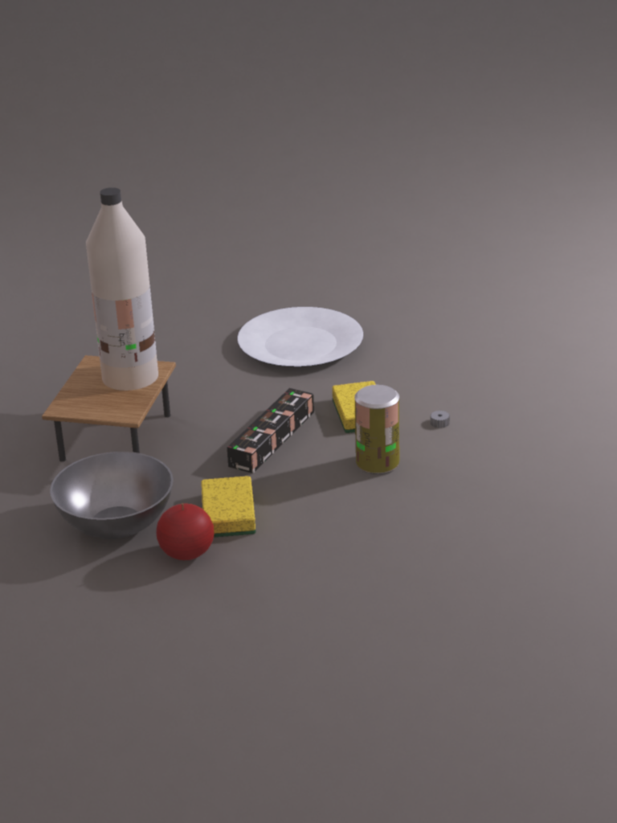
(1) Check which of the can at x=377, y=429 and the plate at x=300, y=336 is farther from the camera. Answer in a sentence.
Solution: That would be the plate.
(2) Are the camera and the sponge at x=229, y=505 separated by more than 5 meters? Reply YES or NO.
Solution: NO
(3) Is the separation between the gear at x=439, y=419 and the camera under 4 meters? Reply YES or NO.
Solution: YES
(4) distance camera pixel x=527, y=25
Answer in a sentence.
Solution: The depth is 4.19 meters.
